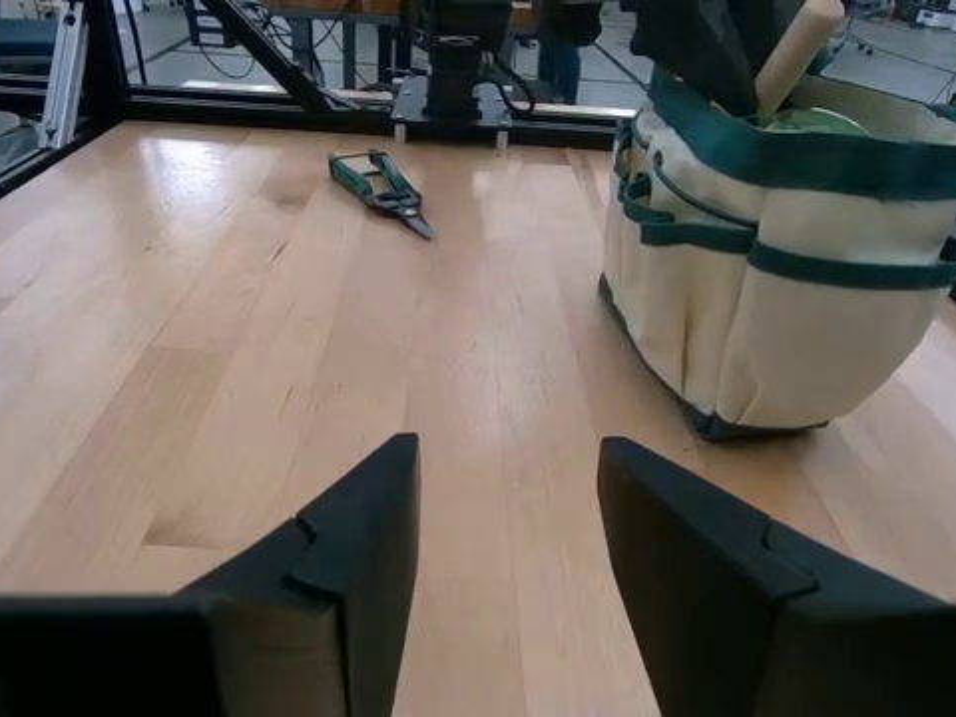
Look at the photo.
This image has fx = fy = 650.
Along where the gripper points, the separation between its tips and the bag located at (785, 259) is 0.151 metres.
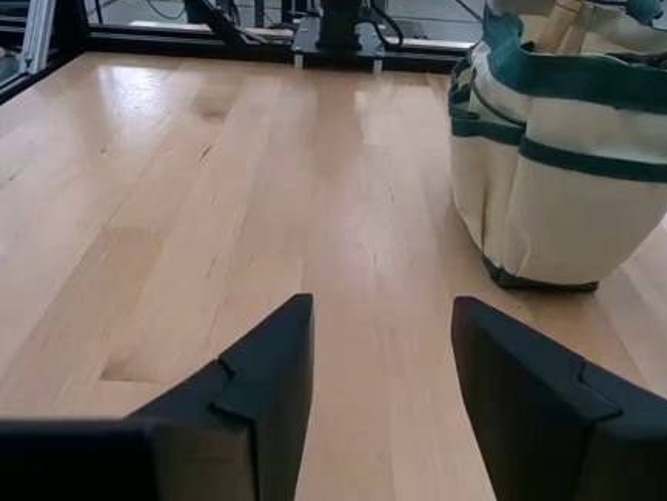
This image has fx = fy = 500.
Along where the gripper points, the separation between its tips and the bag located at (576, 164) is 0.150 metres.
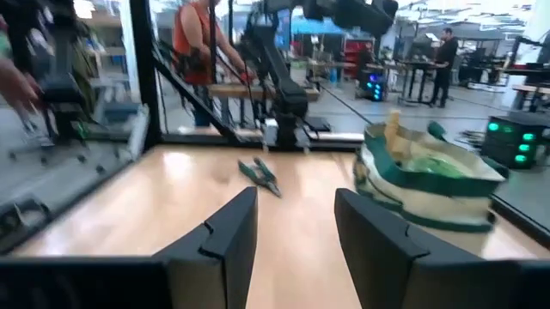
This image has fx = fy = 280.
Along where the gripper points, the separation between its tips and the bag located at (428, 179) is 0.138 metres.
